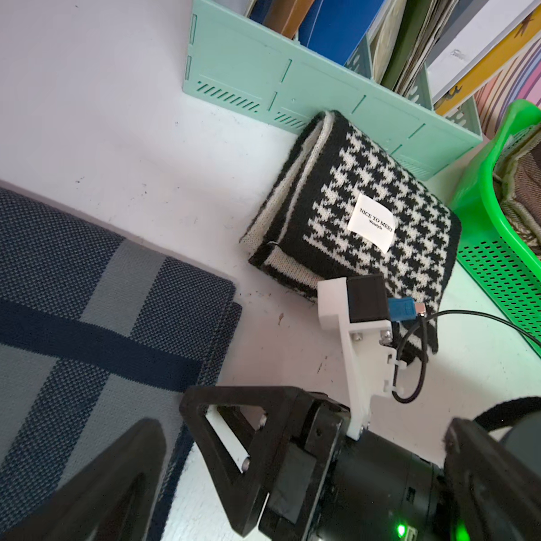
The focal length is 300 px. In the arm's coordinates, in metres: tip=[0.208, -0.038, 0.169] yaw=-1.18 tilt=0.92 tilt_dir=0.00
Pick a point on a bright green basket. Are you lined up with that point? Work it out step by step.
Bright green basket: pixel (498, 260)
Spot straight below the gripper: (218, 412)
Gap right in the image: about 0.308 m
Gap up in the image: about 0.146 m
Image right, in the arm's axes = (cos(yaw), sin(yaw)) = (cos(-1.18), sin(-1.18)) = (0.381, -0.925)
Image up, in the arm's axes = (-sin(yaw), cos(yaw)) = (0.925, 0.381)
Move = gap right * image right + gap up * image up = 0.308 * (0.381, -0.925) + 0.146 * (0.925, 0.381) = (0.252, -0.229) m
Target = tip + move = (0.208, -0.038) + (0.252, -0.229) = (0.460, -0.267) m
Distance to move = sqrt(0.252^2 + (-0.229)^2) = 0.341 m
Lined up (within 0.02 m)? 0.341 >= 0.02, so no
